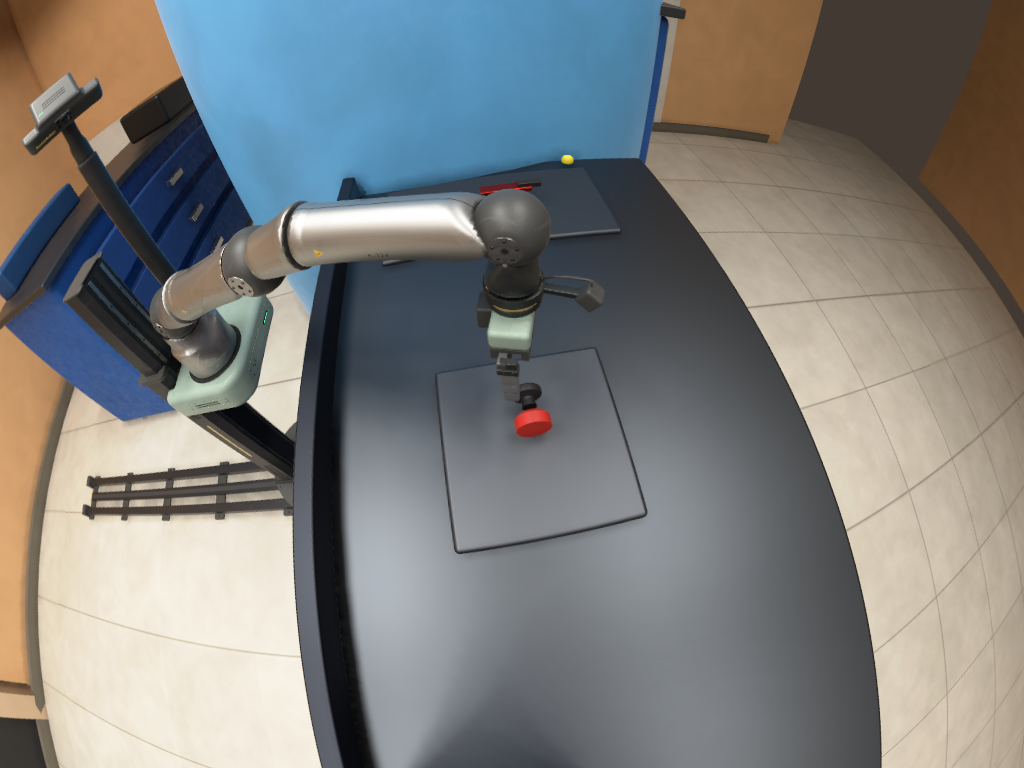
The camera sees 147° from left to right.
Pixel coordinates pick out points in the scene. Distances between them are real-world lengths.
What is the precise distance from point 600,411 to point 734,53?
391.2 cm

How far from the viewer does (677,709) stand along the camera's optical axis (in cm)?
41.5

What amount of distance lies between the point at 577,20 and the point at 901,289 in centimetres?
328.3

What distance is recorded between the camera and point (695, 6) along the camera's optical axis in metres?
1.949

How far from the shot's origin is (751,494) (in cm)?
57.8

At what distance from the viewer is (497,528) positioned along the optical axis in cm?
56.0

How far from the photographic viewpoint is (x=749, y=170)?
9.065ft

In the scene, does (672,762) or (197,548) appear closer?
(672,762)

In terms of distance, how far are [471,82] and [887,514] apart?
2492 millimetres

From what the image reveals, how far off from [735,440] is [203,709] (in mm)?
2257

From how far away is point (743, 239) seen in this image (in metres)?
2.243

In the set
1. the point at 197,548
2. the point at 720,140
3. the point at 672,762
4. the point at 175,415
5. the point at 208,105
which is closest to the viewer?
the point at 672,762

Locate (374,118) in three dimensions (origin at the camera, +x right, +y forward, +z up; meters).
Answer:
(-0.357, 0.832, 0.689)

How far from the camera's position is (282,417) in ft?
5.552

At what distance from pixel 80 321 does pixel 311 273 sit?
3.917 feet

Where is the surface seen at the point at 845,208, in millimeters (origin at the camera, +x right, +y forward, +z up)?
(3170, 2585, 1668)

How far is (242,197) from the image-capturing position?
4.042ft

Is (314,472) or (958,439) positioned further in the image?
(958,439)

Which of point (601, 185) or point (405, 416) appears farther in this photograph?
point (601, 185)

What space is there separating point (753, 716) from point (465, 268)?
102.8 cm

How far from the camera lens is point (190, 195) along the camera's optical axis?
173.8cm

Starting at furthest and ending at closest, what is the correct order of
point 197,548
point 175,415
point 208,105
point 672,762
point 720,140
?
point 720,140, point 175,415, point 197,548, point 208,105, point 672,762

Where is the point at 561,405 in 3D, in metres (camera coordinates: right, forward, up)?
(0.082, 0.658, -0.036)
